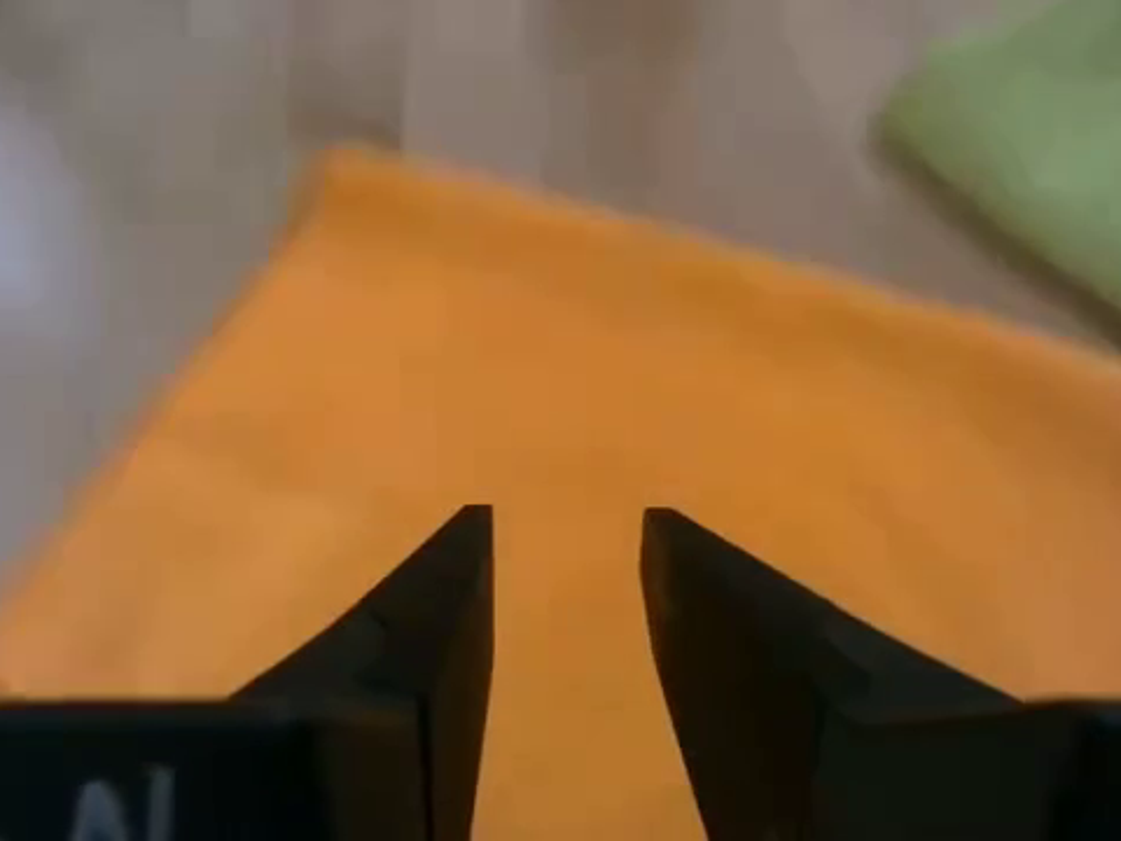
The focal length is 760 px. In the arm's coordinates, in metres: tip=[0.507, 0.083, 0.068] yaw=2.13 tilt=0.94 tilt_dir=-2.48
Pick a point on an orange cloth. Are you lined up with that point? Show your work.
Orange cloth: pixel (528, 353)
Spot straight below the gripper: (600, 676)
Offset right in the picture ≈ -0.015 m
Offset up in the picture ≈ 0.086 m
Picture right, in the arm's axes = (cos(yaw), sin(yaw)) = (cos(2.13), sin(2.13)) = (-0.531, 0.848)
Picture up, in the arm's axes = (-sin(yaw), cos(yaw)) = (-0.848, -0.531)
Move = offset right · picture right + offset up · picture up = -0.015 · (-0.531, 0.848) + 0.086 · (-0.848, -0.531) = (-0.065, -0.058) m
Goal = tip + move = (0.507, 0.083) + (-0.065, -0.058) = (0.442, 0.025) m
Distance to move = √((-0.065)² + (-0.058)²) = 0.087 m
Lined up (within 0.02 m)? 0.087 ≥ 0.02, so no
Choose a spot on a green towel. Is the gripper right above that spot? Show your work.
Green towel: pixel (1080, 115)
Spot straight below the gripper: (600, 676)
Offset right in the picture ≈ 0.142 m
Offset up in the picture ≈ 0.141 m
Picture right, in the arm's axes = (cos(yaw), sin(yaw)) = (cos(2.13), sin(2.13)) = (-0.531, 0.848)
Picture up, in the arm's axes = (-sin(yaw), cos(yaw)) = (-0.848, -0.531)
Move = offset right · picture right + offset up · picture up = 0.142 · (-0.531, 0.848) + 0.141 · (-0.848, -0.531) = (-0.195, 0.046) m
Goal = tip + move = (0.507, 0.083) + (-0.195, 0.046) = (0.312, 0.129) m
Distance to move = √((-0.195)² + 0.046²) = 0.200 m
Lined up (within 0.02 m)? 0.200 ≥ 0.02, so no
